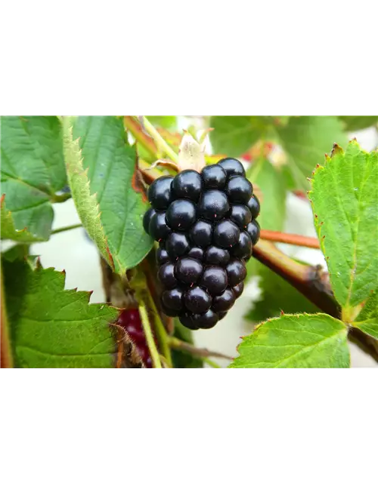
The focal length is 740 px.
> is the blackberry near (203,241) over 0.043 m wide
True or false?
False
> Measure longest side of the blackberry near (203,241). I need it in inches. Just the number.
1.2
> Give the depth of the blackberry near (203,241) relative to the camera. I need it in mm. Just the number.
135
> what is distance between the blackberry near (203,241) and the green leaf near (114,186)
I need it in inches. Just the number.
1.2
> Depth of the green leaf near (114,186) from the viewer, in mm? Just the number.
155
